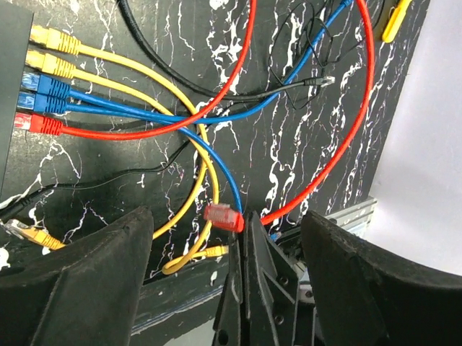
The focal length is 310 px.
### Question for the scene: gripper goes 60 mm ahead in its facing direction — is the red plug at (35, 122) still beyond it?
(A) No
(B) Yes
(B) Yes

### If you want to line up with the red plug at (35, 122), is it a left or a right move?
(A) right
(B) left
(B) left

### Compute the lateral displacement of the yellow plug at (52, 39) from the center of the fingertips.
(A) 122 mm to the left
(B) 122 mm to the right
(A) 122 mm to the left

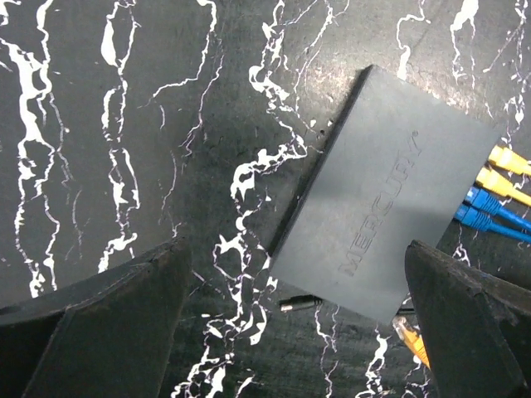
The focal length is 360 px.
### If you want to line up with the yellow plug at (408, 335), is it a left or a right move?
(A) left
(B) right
(B) right

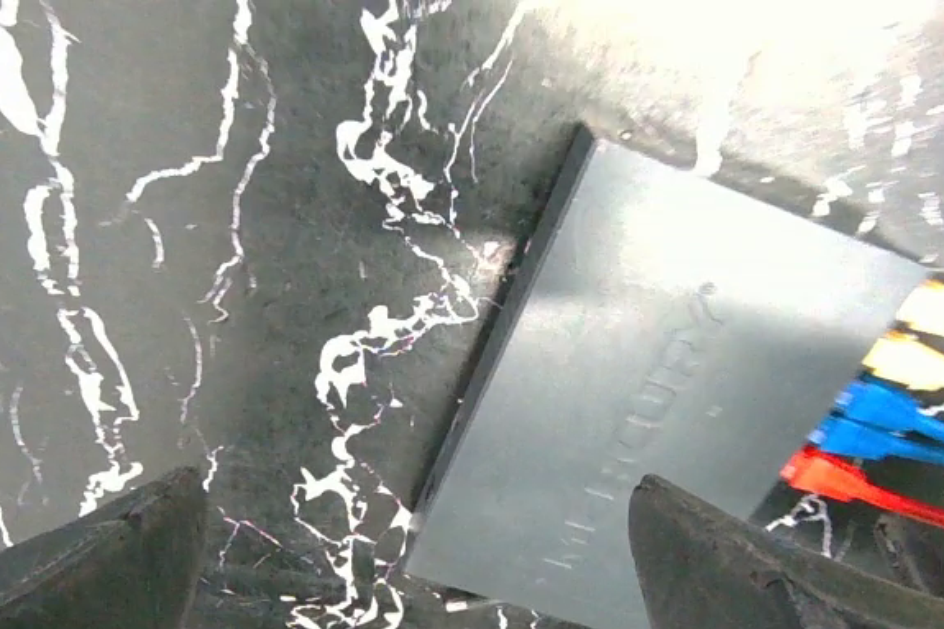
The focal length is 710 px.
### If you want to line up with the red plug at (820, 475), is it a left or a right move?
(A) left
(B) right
(B) right

